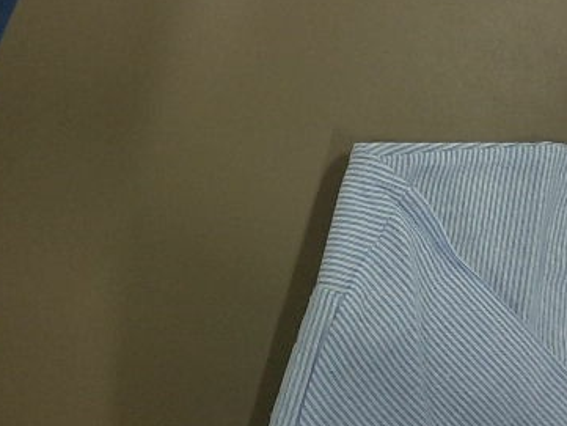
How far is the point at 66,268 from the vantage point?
0.279m

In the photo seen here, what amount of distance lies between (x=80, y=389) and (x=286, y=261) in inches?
3.56

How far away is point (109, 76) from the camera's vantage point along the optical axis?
0.975 ft

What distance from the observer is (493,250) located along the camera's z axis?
31.7cm

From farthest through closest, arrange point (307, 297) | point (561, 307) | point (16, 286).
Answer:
point (561, 307)
point (307, 297)
point (16, 286)

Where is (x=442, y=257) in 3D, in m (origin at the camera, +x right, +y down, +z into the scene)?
(0.068, 0.019, 0.310)

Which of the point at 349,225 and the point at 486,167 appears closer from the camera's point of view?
the point at 349,225

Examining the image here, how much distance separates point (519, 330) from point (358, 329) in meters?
0.073

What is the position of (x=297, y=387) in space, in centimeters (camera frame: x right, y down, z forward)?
(0.6, 6.8, 28.6)

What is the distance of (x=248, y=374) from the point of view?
28.5cm

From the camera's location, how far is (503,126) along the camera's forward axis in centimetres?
33.2

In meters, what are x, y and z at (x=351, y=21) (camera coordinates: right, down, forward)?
(0.030, -0.086, 0.326)

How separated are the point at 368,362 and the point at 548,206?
0.364 ft

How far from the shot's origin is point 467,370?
30.3cm

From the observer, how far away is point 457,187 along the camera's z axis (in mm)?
321

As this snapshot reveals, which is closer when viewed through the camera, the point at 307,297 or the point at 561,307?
the point at 307,297

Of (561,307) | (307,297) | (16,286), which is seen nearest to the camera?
(16,286)

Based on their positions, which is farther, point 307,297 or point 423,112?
point 423,112

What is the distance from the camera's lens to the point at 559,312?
31.9 cm

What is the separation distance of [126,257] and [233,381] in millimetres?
63

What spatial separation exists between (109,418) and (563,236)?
20.8 centimetres

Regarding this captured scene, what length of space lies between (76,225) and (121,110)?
1.94 inches

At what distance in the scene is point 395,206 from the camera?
310mm
